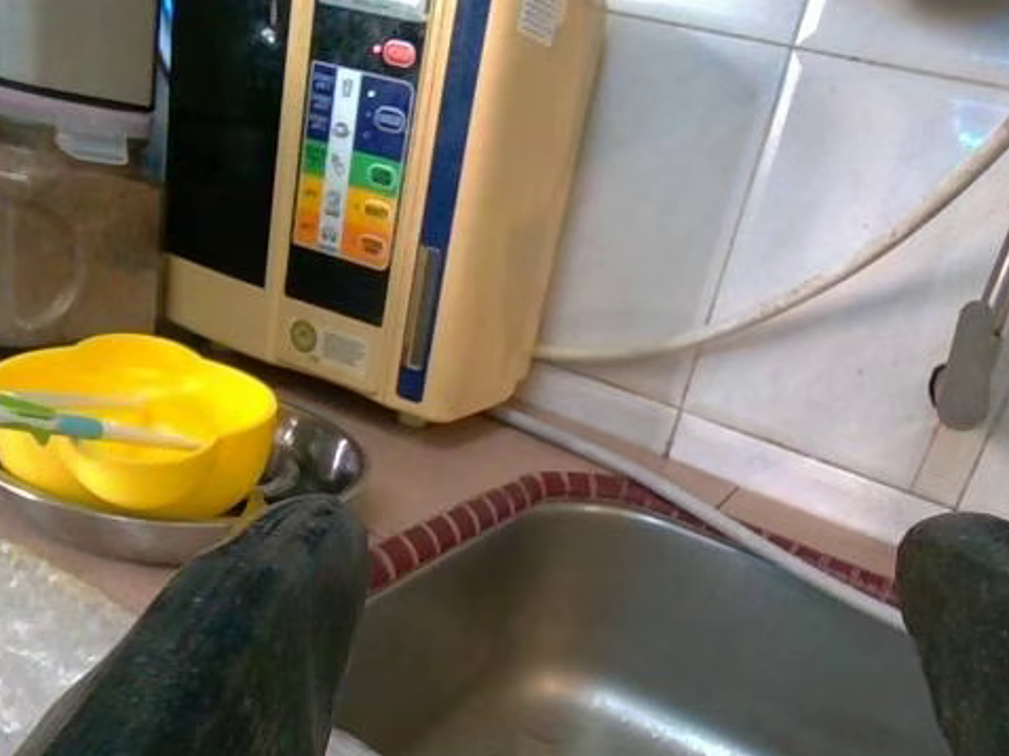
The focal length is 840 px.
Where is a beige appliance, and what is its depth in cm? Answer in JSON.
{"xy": [374, 148], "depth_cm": 45.5}
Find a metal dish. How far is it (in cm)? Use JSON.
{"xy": [319, 459], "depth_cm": 41.4}
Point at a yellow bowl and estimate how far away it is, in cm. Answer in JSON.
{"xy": [178, 391], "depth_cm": 38.9}
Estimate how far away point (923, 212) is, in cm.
44.5
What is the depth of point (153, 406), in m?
0.382
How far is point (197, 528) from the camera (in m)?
0.311
